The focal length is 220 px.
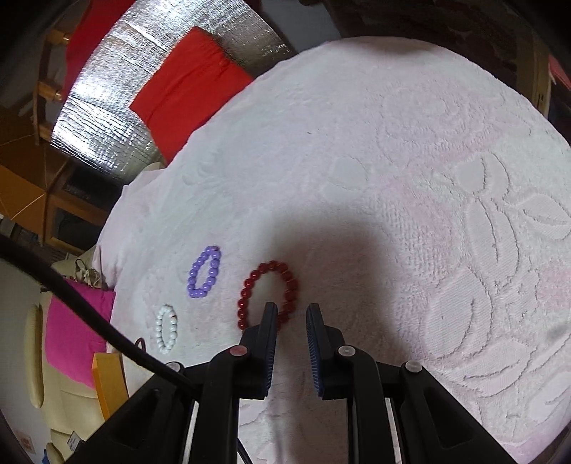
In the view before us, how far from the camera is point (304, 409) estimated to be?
0.128 m

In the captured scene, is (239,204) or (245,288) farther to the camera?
(239,204)

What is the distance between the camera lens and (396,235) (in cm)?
13.6

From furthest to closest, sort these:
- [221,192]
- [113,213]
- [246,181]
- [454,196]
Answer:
[113,213] > [221,192] > [246,181] > [454,196]

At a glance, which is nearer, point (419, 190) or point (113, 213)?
point (419, 190)

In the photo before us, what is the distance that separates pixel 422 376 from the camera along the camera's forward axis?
60mm

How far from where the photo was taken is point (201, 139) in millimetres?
416

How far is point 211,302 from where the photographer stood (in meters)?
0.212

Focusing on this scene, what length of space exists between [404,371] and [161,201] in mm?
527

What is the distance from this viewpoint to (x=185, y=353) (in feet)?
0.705

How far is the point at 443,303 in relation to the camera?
0.346ft

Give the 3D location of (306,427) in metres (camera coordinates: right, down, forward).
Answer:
(0.012, 0.127, 0.121)

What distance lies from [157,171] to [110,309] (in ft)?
1.549

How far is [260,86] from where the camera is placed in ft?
1.201

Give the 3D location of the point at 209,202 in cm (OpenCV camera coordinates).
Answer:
(-10.9, -6.7, 27.9)

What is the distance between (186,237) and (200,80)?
0.567m

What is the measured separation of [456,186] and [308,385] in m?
0.176
